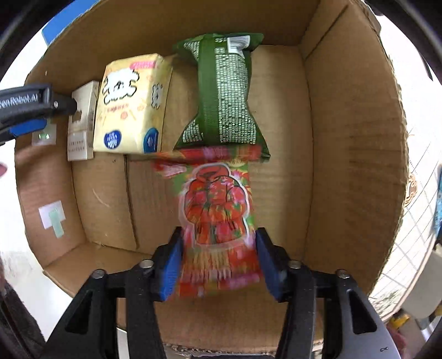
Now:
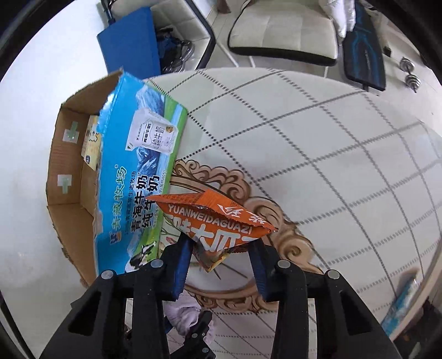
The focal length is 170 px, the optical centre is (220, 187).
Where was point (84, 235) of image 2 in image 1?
hidden
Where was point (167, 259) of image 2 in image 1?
on the gripper
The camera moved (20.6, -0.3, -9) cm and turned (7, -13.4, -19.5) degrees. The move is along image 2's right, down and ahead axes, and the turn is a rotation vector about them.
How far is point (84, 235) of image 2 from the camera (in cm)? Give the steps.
In image 1: hidden, so can't triangulate
Estimated depth ≈ 23.8 cm
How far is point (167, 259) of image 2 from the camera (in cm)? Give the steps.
In image 1: it moves with the camera, so can't triangulate
Estimated depth ≈ 8.0 cm
